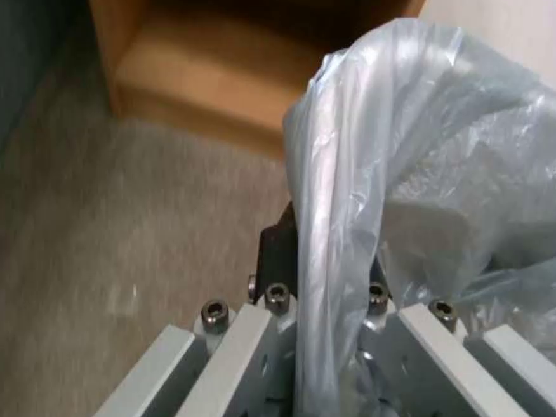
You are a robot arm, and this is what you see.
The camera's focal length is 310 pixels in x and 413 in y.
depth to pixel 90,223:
43 centimeters
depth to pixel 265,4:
64 centimeters
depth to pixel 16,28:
44 centimeters
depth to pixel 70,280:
40 centimeters
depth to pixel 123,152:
49 centimeters
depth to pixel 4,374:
34 centimeters
